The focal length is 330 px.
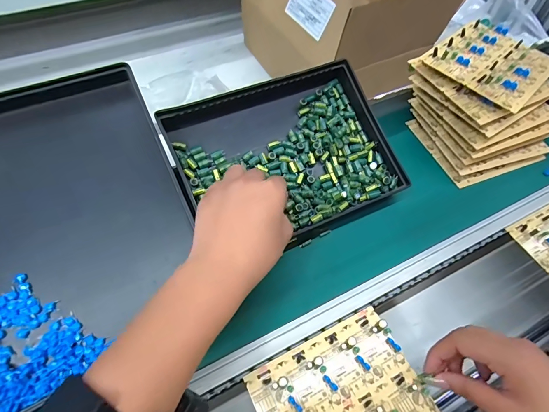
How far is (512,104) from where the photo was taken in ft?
1.124

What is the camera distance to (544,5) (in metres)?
0.892

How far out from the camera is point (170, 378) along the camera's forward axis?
0.588 feet

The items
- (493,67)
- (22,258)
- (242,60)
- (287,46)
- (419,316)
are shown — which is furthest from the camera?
(242,60)

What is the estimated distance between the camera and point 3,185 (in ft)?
1.039

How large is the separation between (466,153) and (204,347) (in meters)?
0.354

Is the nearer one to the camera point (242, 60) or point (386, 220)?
point (386, 220)

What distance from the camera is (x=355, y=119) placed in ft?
1.284

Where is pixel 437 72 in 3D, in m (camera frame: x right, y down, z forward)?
(0.189, -0.154, 0.374)

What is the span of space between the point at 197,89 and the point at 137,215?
25.6 centimetres

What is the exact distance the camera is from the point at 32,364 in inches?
10.64

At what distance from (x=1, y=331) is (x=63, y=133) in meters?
0.188

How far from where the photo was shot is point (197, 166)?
0.345 metres

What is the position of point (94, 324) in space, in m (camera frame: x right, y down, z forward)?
(-0.156, 0.103, 0.291)

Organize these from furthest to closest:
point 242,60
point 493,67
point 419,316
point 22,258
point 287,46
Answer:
point 242,60 > point 287,46 > point 419,316 > point 493,67 > point 22,258

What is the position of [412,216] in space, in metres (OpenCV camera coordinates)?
(0.164, 0.012, 0.385)

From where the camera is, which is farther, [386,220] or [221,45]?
[221,45]

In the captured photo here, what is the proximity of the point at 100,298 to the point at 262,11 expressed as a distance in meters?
0.554

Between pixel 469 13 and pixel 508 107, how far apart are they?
0.635m

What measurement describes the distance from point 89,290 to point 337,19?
0.473 m

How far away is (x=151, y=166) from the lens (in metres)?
0.348

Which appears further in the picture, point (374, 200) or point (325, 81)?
point (325, 81)

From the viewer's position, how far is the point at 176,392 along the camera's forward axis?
0.181 metres
